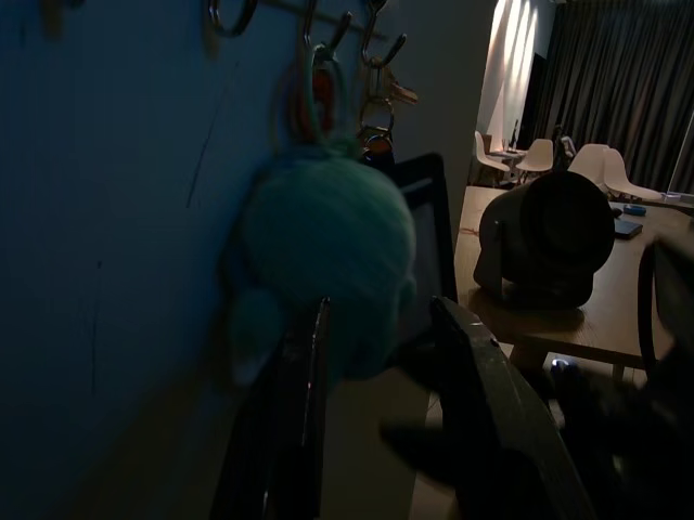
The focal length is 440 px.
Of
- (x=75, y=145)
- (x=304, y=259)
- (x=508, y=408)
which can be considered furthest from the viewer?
(x=304, y=259)

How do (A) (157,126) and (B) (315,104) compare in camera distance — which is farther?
(B) (315,104)

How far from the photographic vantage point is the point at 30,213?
102 mm

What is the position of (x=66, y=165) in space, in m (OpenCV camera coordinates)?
(-0.069, -0.024, 0.106)

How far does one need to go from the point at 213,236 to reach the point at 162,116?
0.140 feet

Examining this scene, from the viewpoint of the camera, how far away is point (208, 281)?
0.153m

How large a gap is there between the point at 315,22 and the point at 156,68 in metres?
0.074

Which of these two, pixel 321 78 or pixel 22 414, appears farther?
pixel 321 78

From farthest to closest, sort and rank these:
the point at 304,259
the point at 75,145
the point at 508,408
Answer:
the point at 304,259, the point at 75,145, the point at 508,408

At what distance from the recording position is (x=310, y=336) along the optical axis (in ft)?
0.301

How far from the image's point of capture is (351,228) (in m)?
0.151

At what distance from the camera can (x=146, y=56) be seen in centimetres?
11.6

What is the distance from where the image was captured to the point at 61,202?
10.7cm

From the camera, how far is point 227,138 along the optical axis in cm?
14.7

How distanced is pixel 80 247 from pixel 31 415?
0.151 ft

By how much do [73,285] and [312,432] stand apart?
3.23 inches

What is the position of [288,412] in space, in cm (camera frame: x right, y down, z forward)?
(-1.0, 2.5, 7.3)

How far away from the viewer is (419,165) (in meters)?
0.224

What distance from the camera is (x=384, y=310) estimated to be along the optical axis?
15.9 cm

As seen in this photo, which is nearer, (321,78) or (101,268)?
(101,268)

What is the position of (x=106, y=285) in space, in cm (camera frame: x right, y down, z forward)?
(-6.8, 0.6, 12.2)

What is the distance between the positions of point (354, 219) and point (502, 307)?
508 mm

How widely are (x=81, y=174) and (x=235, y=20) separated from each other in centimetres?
6.8
